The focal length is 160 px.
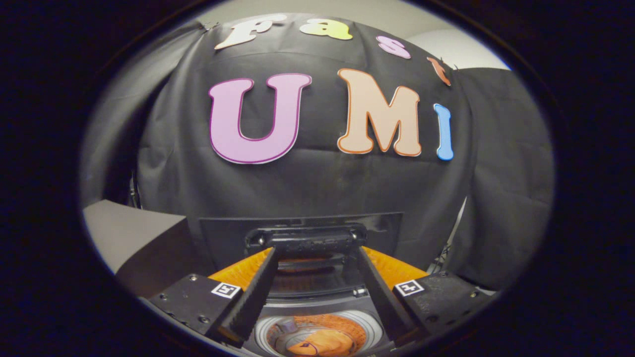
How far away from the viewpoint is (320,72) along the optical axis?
36.2 cm

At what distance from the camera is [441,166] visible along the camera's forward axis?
0.510 m

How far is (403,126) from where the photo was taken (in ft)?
1.435

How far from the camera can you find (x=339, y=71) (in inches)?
14.43

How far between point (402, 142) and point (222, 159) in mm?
527

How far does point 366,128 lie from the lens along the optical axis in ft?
1.362

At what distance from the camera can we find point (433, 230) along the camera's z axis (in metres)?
0.569

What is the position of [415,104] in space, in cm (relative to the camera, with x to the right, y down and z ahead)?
(33.7, -32.6, 43.5)

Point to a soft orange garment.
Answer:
(323, 341)

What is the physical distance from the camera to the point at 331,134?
406mm

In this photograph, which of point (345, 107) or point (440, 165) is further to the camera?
point (440, 165)

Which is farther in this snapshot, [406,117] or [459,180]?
[459,180]

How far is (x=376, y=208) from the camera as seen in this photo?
1.571 feet

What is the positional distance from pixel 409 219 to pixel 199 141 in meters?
0.743

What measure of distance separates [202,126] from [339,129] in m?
0.389

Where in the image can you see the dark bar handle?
(307, 240)

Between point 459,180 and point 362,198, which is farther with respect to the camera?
point 459,180

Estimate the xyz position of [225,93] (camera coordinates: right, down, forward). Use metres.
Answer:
(-0.266, -0.294, 0.329)

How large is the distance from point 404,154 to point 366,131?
6.09 inches
